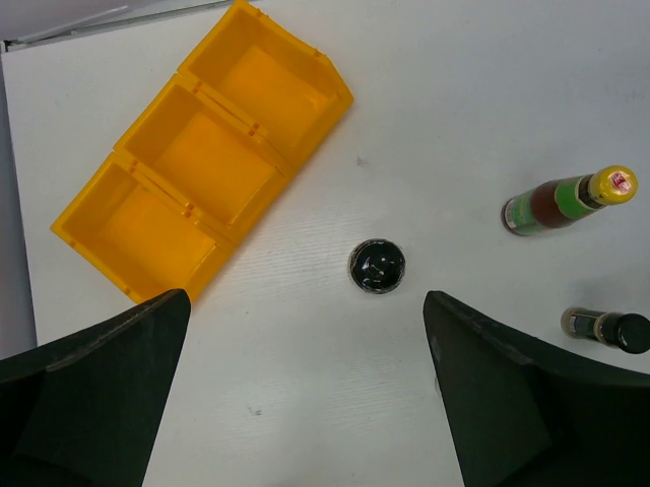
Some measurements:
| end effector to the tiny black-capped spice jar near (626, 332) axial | 11.0 cm |
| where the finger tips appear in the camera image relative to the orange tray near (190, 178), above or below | below |
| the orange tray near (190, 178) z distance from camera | 54.1 cm |
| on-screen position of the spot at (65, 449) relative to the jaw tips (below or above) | below |
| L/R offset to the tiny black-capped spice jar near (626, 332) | right 31.8 cm |
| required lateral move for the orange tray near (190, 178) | left |
